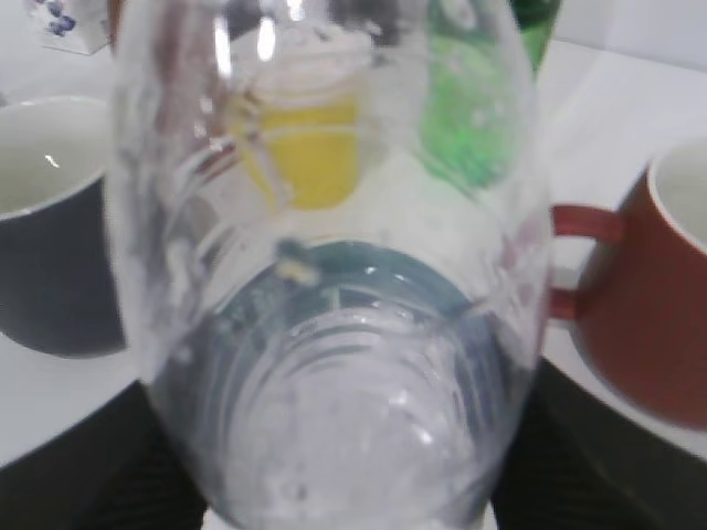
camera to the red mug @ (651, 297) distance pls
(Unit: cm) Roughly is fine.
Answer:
17
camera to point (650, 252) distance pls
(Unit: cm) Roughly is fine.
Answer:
17
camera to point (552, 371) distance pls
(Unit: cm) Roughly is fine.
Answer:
9
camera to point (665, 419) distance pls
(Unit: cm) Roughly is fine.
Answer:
19
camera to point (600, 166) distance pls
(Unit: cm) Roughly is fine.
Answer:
31
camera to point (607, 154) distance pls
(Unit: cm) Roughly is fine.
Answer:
32
